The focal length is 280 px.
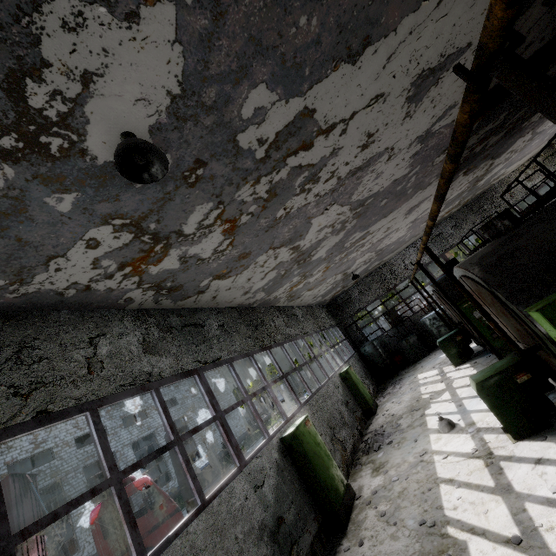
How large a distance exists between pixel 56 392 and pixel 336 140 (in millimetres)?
6511

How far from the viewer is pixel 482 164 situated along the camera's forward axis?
1300 cm

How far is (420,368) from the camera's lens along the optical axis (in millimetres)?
16906

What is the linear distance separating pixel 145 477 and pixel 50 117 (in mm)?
11087

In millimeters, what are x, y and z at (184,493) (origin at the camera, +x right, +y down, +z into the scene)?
(-3543, 8157, 10547)

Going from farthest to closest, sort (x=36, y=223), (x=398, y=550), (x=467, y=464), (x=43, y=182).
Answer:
(x=467, y=464) > (x=398, y=550) > (x=36, y=223) > (x=43, y=182)

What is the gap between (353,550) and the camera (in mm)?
6016

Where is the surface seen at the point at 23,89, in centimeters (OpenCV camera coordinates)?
(-223, -166, 244)

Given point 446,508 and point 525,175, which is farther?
point 525,175

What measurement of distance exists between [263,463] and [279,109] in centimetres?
746

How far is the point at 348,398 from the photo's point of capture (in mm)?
13773

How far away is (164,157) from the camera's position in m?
3.25

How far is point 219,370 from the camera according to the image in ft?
146

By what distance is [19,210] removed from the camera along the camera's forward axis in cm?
328

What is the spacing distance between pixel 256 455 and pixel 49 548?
45420 mm

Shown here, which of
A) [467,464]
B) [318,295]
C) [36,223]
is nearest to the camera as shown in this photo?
[36,223]

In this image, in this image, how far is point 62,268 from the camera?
4.35m

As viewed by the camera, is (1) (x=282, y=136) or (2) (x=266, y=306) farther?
(2) (x=266, y=306)

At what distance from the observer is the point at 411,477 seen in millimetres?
7184

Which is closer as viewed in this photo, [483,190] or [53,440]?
[483,190]

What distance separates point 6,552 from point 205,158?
525cm

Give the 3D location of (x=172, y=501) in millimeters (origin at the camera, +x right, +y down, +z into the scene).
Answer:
(-3574, 7575, 9414)

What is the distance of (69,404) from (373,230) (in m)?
11.5
